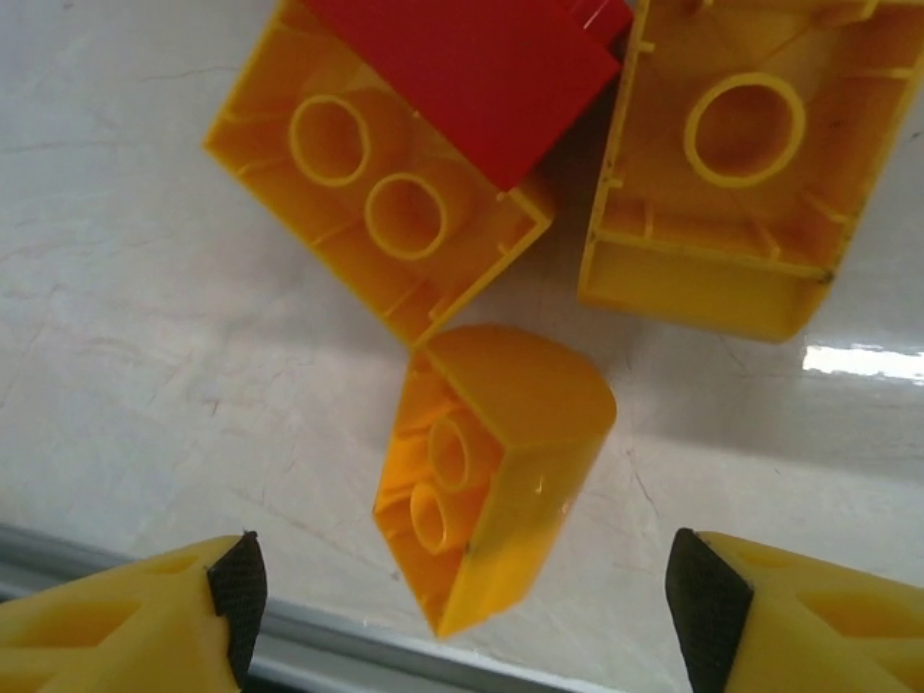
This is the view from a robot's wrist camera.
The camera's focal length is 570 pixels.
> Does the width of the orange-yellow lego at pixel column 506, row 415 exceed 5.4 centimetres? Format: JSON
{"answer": false}
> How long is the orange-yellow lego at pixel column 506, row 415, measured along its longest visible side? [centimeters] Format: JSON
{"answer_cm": 5.3}
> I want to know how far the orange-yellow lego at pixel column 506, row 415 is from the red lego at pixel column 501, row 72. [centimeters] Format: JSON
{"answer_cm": 4.7}
